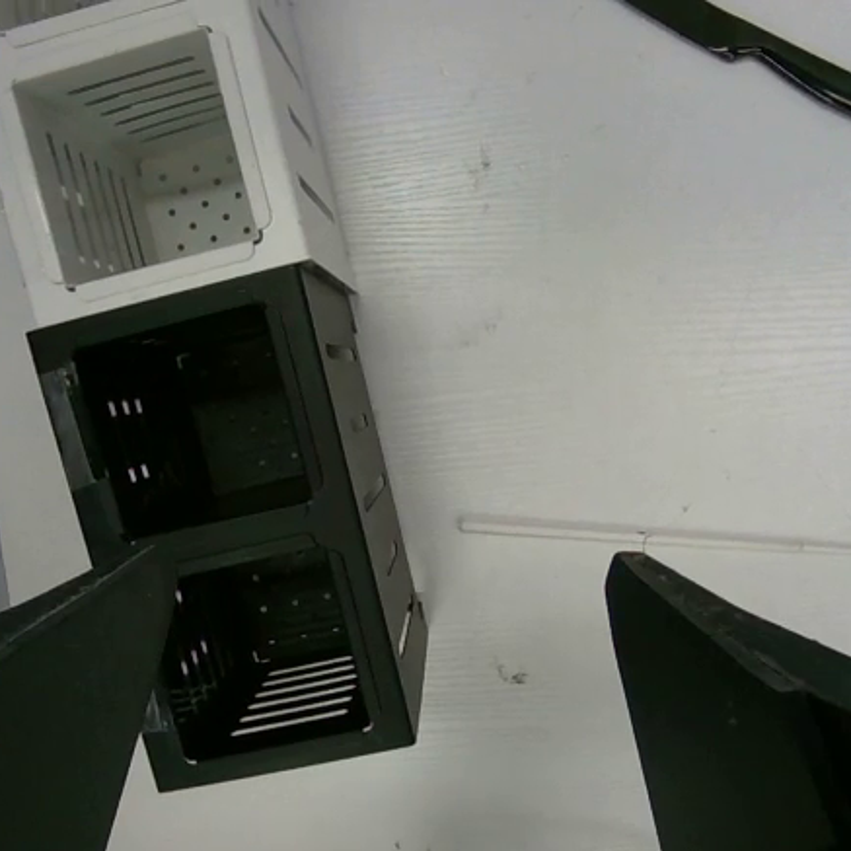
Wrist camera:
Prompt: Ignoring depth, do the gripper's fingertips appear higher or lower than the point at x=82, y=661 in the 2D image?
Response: Higher.

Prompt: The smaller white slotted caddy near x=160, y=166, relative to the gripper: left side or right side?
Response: Left.

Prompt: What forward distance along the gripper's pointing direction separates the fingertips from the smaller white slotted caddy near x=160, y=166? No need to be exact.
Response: Around 0.27 m.

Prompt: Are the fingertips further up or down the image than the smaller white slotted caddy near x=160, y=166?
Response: Down.

